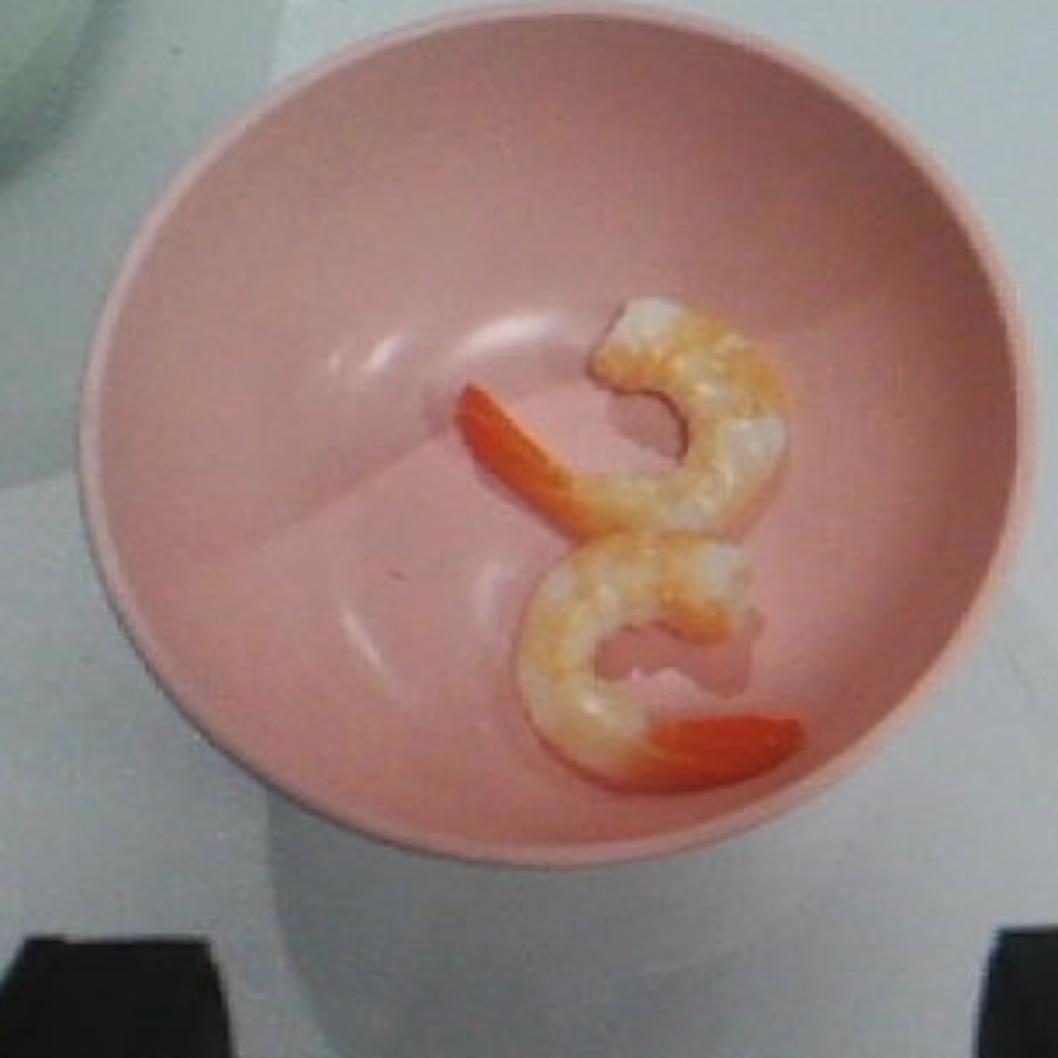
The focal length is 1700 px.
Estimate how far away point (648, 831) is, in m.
0.23
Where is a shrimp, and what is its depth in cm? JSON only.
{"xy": [627, 579], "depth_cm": 27.6}
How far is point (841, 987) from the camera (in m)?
0.27
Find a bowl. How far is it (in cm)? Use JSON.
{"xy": [433, 216], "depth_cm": 28.2}
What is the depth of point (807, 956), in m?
0.27
